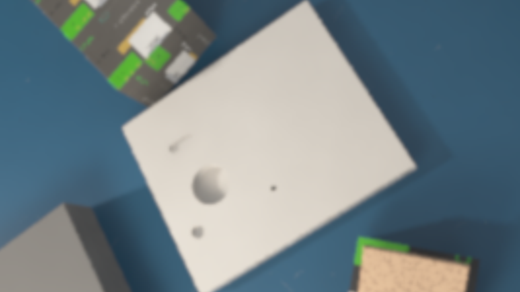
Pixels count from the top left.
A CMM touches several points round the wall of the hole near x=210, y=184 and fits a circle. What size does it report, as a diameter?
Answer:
3.1 centimetres.
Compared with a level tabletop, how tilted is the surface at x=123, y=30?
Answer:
0°.
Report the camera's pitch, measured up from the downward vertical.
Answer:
24°.
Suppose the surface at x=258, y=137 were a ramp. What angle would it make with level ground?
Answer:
0°.
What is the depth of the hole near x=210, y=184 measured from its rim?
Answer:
0.9 centimetres.
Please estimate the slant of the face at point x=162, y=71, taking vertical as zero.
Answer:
0°.
